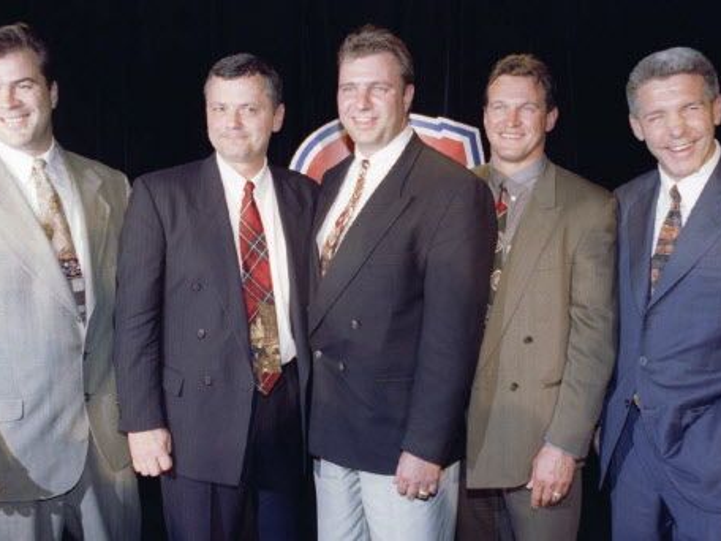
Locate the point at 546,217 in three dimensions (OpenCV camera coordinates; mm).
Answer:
(515, -147, 2126)

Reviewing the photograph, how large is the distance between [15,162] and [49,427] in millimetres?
729

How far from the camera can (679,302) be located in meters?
2.04

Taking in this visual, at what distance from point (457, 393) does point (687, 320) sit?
26.0 inches

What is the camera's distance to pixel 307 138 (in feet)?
10.3

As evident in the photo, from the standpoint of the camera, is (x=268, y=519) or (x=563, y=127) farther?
(x=563, y=127)

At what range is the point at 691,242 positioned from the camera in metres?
2.03

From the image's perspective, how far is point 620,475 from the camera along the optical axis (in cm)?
219

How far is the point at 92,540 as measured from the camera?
2110mm

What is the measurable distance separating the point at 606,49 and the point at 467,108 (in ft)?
1.94

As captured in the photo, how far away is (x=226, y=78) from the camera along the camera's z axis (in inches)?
84.4

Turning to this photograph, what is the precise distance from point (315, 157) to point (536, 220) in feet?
4.20

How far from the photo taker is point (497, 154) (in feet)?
7.56

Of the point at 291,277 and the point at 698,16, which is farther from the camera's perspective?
the point at 698,16

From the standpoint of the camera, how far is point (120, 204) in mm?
2270

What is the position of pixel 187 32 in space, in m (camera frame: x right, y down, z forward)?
(-0.69, -0.94, 3.04)

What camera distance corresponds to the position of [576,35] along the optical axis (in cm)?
305

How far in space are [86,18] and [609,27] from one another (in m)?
2.05

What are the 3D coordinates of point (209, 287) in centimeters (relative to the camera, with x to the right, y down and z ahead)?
(-39, 4, 200)

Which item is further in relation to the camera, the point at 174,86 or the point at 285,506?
the point at 174,86

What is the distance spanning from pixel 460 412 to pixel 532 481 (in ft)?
1.21
